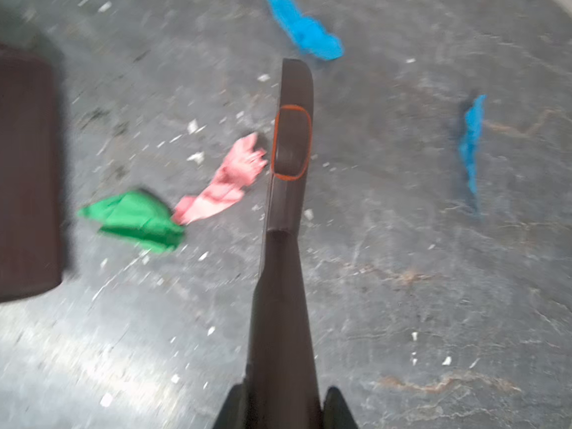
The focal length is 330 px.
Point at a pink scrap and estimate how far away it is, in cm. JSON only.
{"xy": [244, 161], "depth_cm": 29.6}
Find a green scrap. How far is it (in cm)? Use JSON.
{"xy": [135, 215], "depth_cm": 27.9}
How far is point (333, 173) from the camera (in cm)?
31.7
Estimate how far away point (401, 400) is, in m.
0.335
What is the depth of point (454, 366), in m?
0.348
